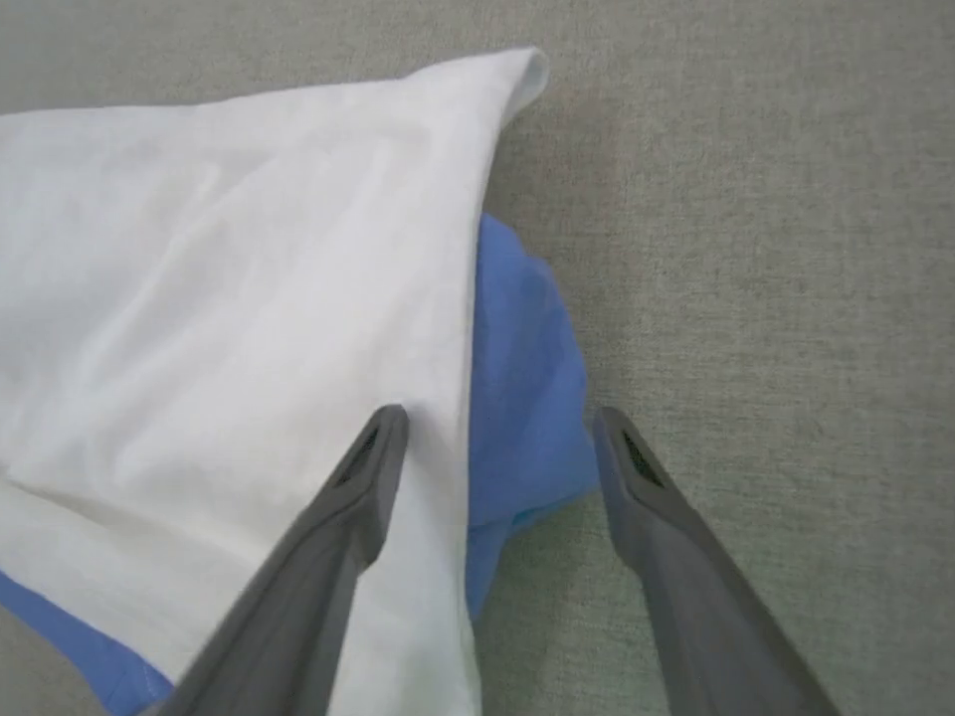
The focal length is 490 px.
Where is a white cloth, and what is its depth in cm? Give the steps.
Position in the image: (172, 284)
Edge pixels: (155, 665), (214, 104)
Apparent size = sqrt((214 - 155)**2 + (665 - 104)**2) = 564 px
Physical size ~ 19.4 cm
Distance = focal length * physical size / apparent size = 490 * 19.4 / 564 = 16.9 cm
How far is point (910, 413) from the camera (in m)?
0.118
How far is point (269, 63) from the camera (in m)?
0.212
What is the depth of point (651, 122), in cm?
15.6
